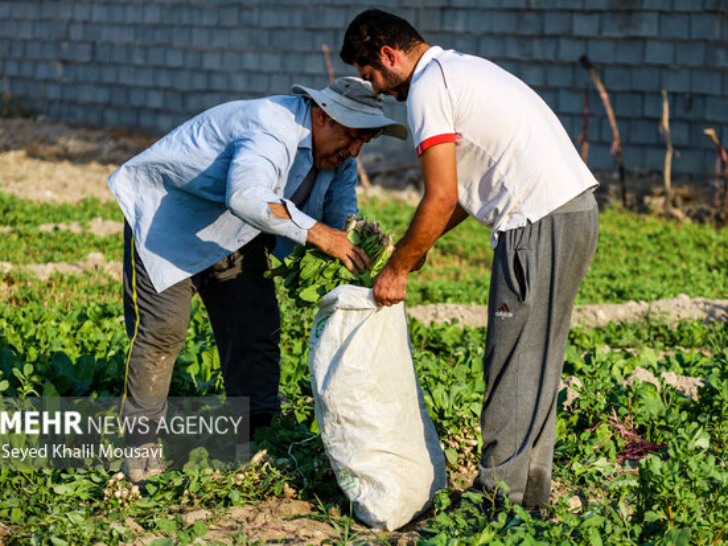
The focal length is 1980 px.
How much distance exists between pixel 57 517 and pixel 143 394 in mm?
1205

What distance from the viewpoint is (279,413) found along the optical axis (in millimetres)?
8829

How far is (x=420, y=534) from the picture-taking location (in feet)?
23.5

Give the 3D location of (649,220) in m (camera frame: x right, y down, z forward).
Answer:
(3.03, -0.56, 20.95)

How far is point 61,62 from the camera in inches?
1373

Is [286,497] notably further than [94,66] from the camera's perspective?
No

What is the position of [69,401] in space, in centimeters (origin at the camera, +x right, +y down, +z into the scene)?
(-137, 60, 920)

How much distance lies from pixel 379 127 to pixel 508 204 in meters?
0.98

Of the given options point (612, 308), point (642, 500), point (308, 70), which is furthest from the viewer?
point (308, 70)

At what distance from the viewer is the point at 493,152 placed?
686cm

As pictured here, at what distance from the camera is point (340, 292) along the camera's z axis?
7.21 metres

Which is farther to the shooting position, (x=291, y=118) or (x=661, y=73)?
(x=661, y=73)

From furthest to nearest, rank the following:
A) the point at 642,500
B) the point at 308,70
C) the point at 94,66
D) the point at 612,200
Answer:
the point at 94,66 > the point at 308,70 > the point at 612,200 > the point at 642,500

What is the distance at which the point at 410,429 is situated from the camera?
293 inches

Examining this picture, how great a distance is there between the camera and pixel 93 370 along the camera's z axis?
9.59 m

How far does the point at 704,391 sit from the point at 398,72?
9.23 feet

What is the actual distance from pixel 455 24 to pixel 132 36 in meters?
8.68

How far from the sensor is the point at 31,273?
48.3 feet

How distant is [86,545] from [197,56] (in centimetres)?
2488

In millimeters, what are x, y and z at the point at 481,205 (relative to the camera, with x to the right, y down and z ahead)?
(421, -241, 7074)

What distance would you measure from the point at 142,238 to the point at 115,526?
156 centimetres

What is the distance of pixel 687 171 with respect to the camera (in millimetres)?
22496
